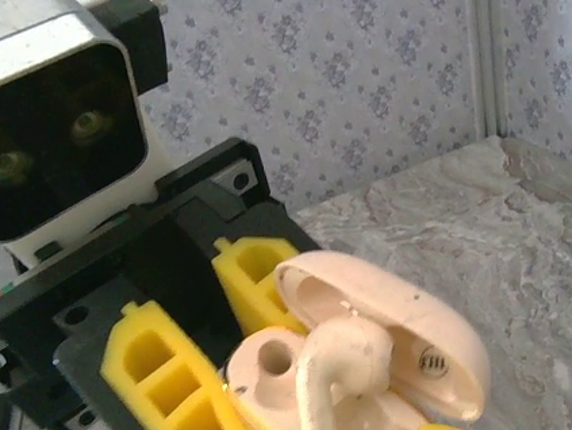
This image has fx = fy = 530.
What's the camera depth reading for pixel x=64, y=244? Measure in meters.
~0.153 meters

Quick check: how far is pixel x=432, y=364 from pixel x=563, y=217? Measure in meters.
~0.562 meters

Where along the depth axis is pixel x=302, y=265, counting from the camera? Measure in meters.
~0.108 meters

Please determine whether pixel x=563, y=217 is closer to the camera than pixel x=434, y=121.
yes

